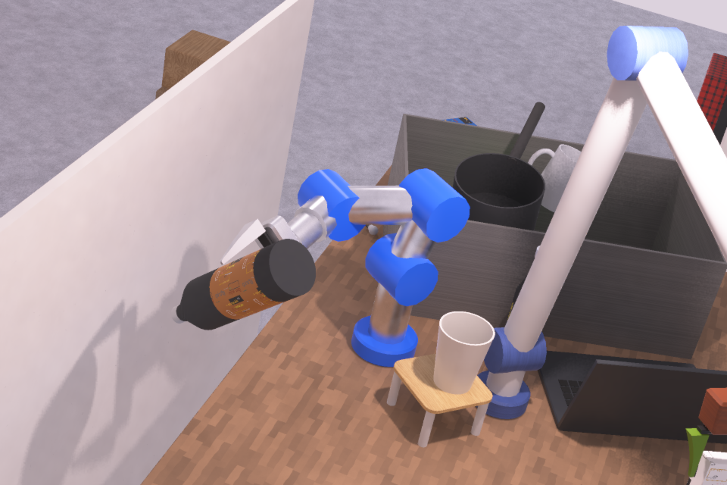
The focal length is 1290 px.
**Question:** the pot or the bottle near (x=247, y=286) nearer to camera
Reply in plain English.
**Answer:** Should be the bottle.

**Question:** What depth does the camera see the laptop at? A rough figure will do. Reply in plain English.
**Answer:** That's 2.1 m.

**Question:** Exceeds 0.2 m in width: the bottle near (x=247, y=286)?
**Answer:** no

